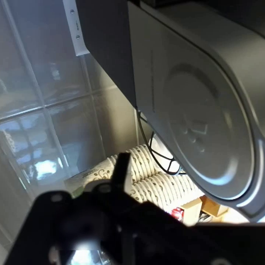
[INFO] the lid at (205, 118) distance from lens: 6.6 inches
[INFO] the spot at pixel (128, 234) range from camera: 3.7 inches
[INFO] depth reading for the spot at pixel (203, 204): 33.0 inches
[INFO] the spot at pixel (215, 34) depth: 6.1 inches
[INFO] the spot at pixel (241, 149) distance to camera: 5.7 inches
[INFO] 3D dist the lid at (205, 118) to the spot at pixel (129, 26): 4.6 inches
[INFO] depth reading for the spot at pixel (205, 167): 7.4 inches
[INFO] the spot at pixel (129, 26) distance from viewpoint: 9.2 inches
